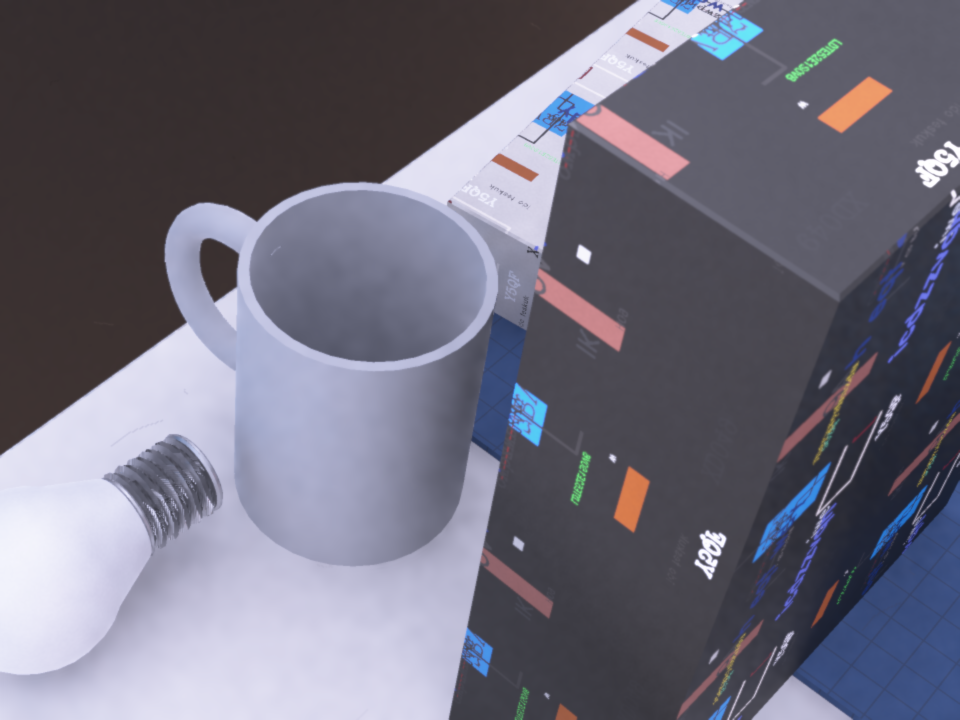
Prompt: Depth-wise, which is further back, the mug at (336, 420) or the spot at (655, 226)?
Response: mug at (336, 420)

Prompt: Depth to the spot at (809, 27), please. Answer in cm. Leave out the unit.
Response: 34.8

Prompt: Depth to the bulb at (90, 549), please. Answer in cm. Leave out the unit.
Response: 45.8

